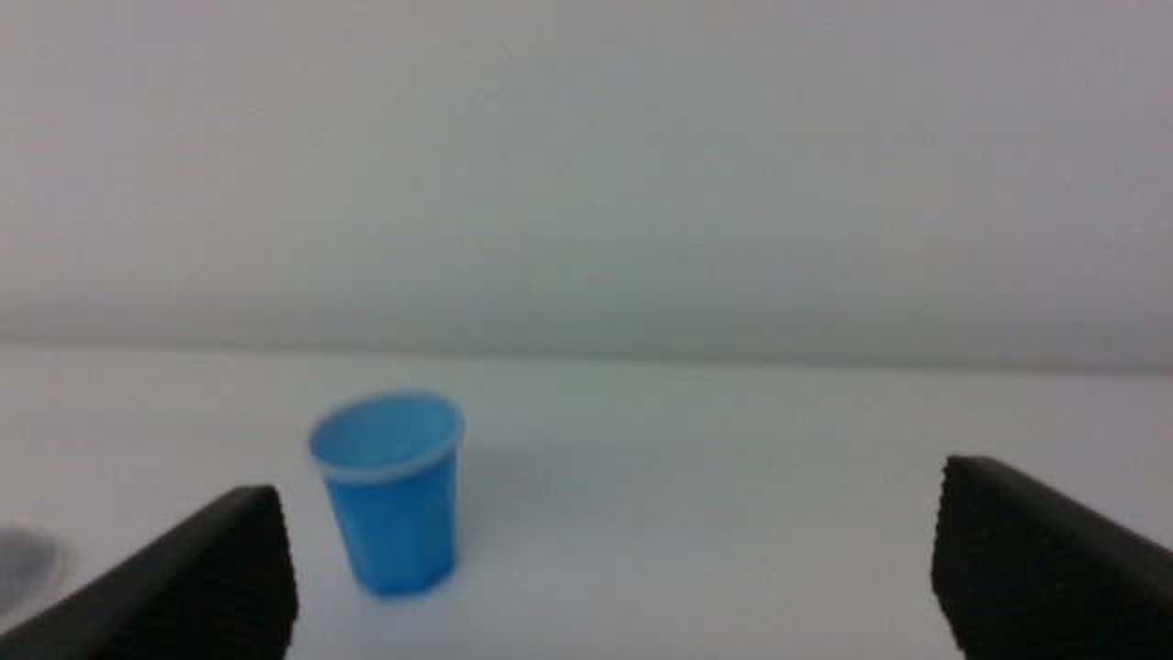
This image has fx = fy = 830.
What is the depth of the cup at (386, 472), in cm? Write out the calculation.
Physical size ≈ 9.1 cm
Edge pixels: (386, 395), (386, 596)
Size in pixels = 596 − 395 = 201 px
Distance from the camera = focal length × physical size ÷ size in pixels = 830 × 9.1 ÷ 201 = 37.6 cm
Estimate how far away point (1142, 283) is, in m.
0.602
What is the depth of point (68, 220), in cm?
68.2
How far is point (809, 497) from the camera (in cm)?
44.8
